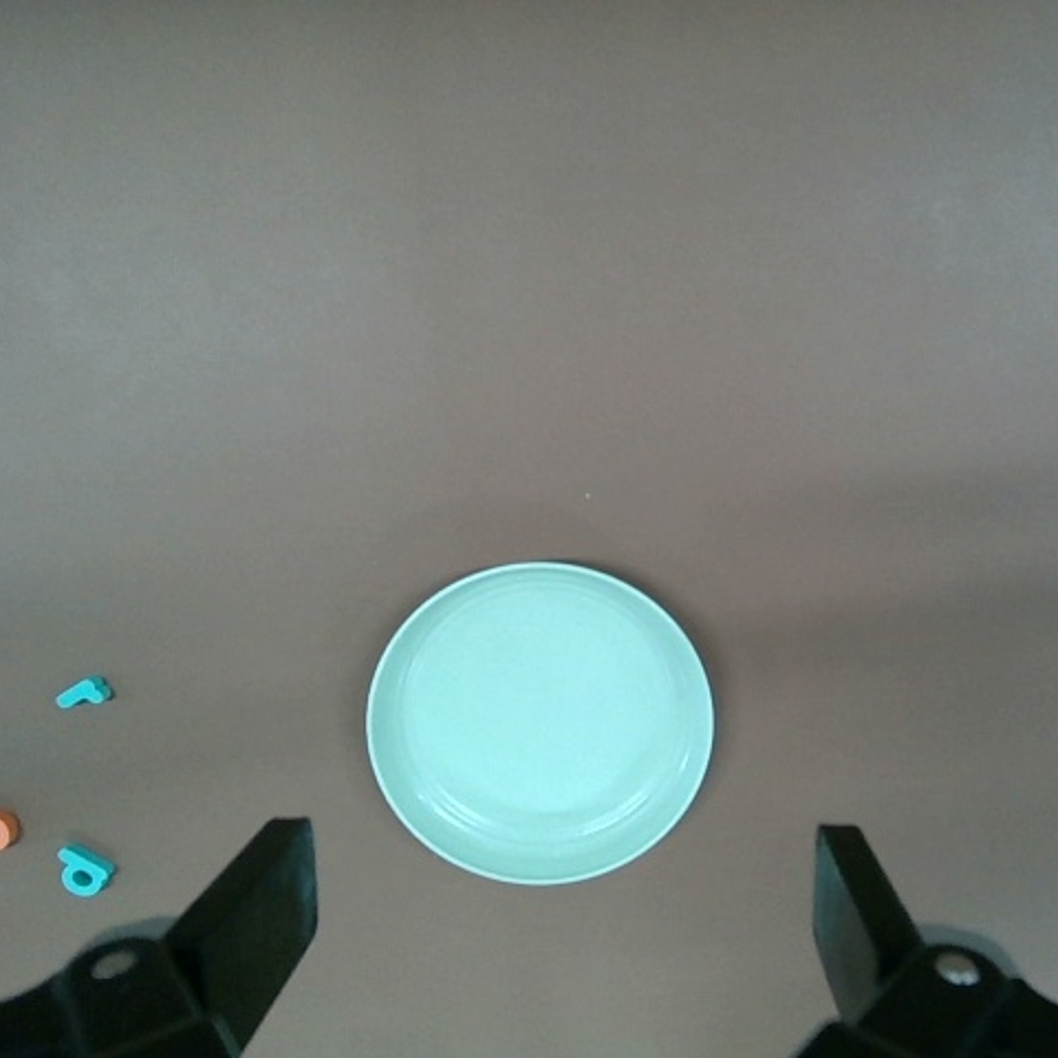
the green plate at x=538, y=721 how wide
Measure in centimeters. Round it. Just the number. 20
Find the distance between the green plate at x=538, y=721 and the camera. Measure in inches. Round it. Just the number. 20
